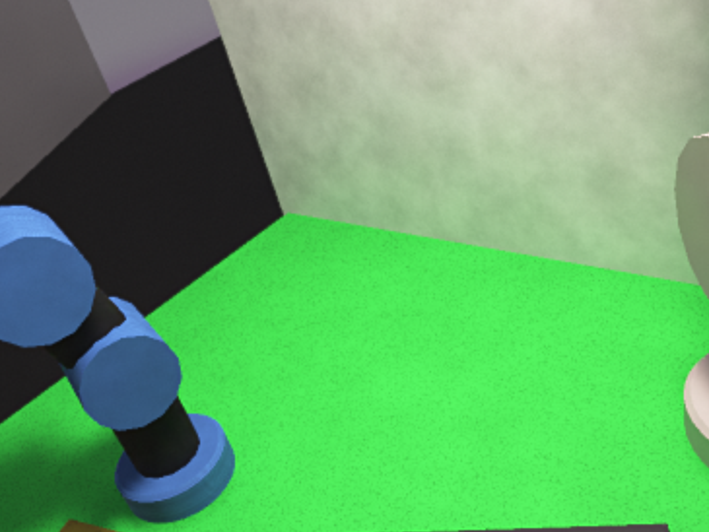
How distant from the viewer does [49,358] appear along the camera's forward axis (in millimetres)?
2072

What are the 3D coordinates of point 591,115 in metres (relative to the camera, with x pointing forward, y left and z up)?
(0.644, -0.201, 0.128)

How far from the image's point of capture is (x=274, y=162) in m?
0.979

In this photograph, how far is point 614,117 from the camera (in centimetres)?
63.2

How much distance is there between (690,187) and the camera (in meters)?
0.445

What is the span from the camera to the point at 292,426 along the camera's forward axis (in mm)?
637

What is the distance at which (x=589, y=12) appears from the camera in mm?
598

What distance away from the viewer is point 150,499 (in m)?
0.555

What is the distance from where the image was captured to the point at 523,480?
1.729 feet

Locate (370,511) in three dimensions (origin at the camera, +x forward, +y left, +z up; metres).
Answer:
(0.534, -0.011, -0.187)

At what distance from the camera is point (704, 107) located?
58.2 centimetres
